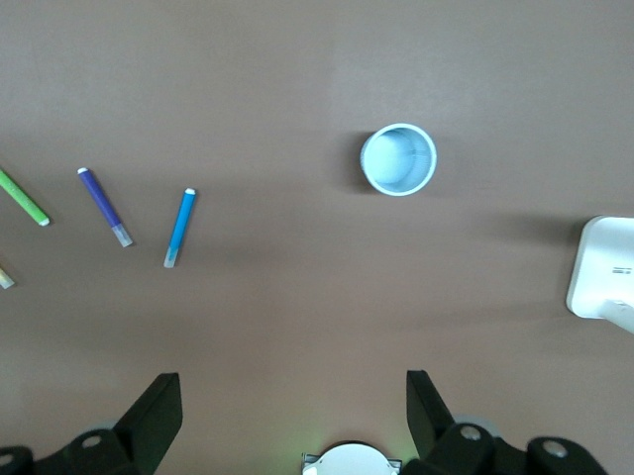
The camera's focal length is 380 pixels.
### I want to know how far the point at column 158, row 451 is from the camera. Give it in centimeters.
About 12.9 centimeters.

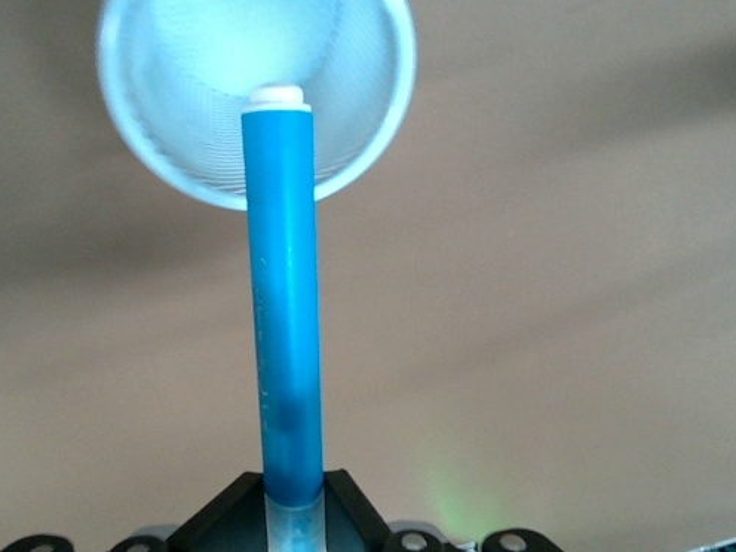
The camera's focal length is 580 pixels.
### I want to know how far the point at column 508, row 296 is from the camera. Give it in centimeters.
About 38.7 centimeters.

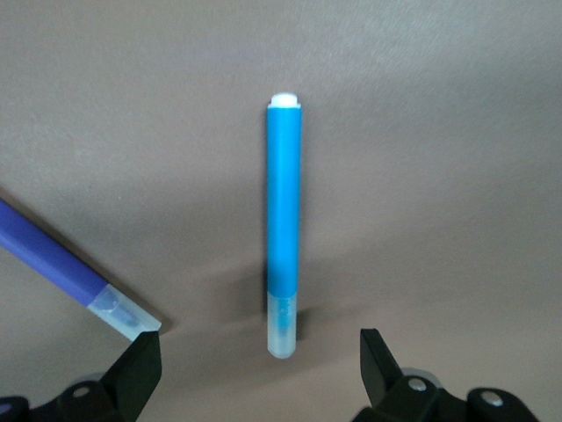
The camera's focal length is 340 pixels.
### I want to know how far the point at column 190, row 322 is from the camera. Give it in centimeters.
About 18.6 centimeters.

